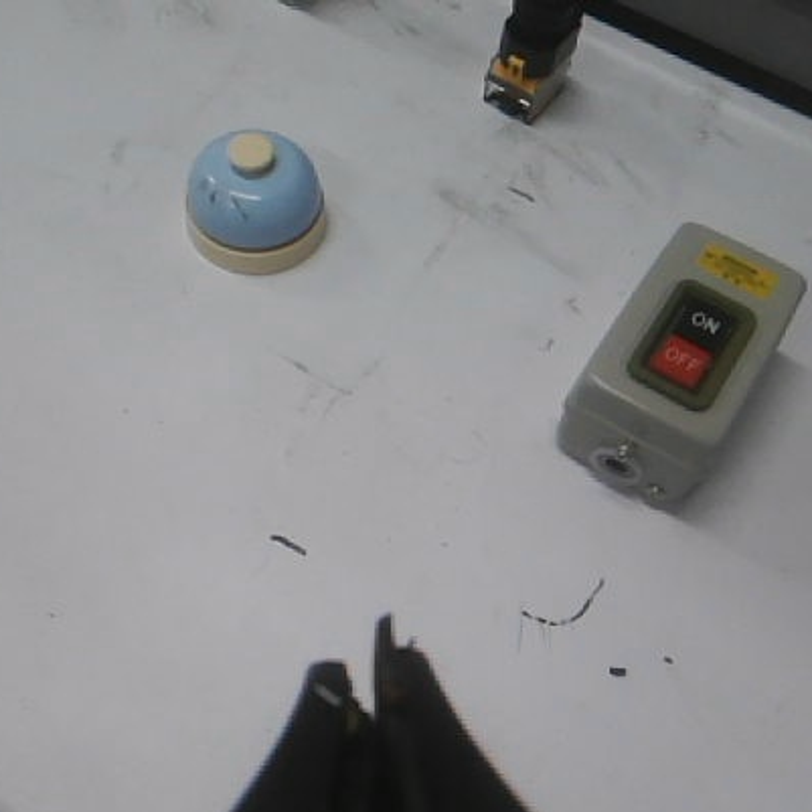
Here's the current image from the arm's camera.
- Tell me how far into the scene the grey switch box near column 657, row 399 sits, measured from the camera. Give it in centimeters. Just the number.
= 36.2
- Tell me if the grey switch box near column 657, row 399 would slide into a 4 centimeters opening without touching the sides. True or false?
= false
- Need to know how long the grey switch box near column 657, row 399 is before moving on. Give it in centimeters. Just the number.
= 10.9
